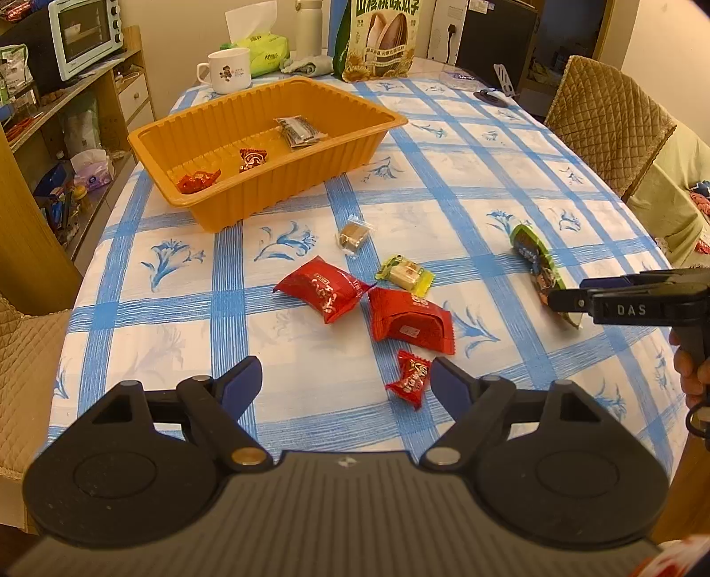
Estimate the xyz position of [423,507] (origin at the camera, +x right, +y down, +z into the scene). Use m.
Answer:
(0.013, 0.039, 0.046)

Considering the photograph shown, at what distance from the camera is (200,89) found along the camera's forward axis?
0.57m

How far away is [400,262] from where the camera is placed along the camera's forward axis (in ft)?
0.91

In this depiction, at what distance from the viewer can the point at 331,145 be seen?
29.1cm

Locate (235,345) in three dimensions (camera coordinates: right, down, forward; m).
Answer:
(-0.081, 0.047, 0.230)

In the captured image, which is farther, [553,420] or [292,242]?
[292,242]

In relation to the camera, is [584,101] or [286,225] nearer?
[286,225]

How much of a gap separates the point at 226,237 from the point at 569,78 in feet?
3.82

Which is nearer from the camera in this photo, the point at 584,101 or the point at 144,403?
the point at 144,403

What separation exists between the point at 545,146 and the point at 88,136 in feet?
4.43

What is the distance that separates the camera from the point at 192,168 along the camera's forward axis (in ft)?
1.21

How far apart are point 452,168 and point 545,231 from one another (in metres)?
0.15

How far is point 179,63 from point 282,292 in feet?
4.48

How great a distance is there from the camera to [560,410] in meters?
0.07

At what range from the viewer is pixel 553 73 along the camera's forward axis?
2.66 metres

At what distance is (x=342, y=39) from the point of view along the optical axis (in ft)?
1.74

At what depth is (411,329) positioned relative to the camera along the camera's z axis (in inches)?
9.18
